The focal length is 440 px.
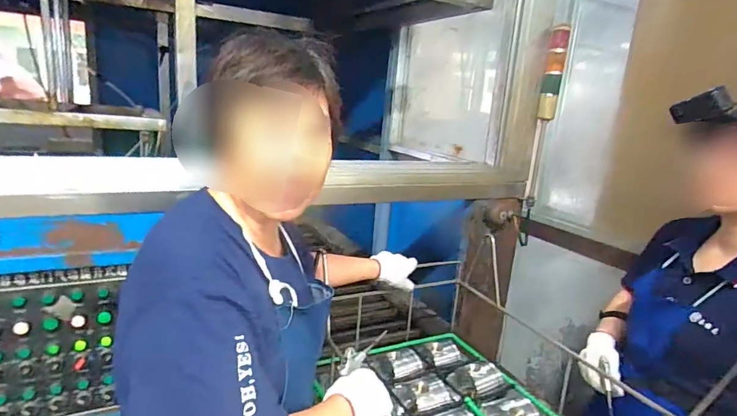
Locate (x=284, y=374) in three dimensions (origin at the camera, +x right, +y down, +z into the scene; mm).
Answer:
(-116, 229, 600)

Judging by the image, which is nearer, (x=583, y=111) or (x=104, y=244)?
(x=104, y=244)

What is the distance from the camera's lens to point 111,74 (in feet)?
7.441

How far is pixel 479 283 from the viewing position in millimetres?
1478

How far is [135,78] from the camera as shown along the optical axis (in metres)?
2.294

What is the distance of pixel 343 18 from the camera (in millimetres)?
2044

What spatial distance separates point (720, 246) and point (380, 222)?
4.933 ft

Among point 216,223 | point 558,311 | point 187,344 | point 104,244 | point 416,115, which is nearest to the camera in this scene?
point 187,344

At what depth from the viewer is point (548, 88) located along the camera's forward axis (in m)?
1.356

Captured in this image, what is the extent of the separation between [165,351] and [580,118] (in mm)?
1630

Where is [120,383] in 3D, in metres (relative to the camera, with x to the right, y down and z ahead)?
(-0.320, 0.226, 0.564)

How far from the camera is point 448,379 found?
1.157 metres

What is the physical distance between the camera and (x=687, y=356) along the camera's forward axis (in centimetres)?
83.4

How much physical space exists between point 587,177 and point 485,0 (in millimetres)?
747

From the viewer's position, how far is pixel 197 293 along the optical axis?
1.680 ft

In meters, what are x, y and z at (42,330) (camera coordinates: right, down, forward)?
(-0.706, 0.265, 0.950)

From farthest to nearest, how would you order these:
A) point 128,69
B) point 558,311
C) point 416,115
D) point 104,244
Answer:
point 128,69 > point 416,115 > point 558,311 > point 104,244

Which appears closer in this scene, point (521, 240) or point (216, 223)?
point (216, 223)

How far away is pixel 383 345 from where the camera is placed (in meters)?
1.287

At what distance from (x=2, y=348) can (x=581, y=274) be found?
1.660 meters

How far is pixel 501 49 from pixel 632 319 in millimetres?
865

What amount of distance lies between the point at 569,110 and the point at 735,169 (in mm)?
944

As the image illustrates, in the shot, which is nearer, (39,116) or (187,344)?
(187,344)
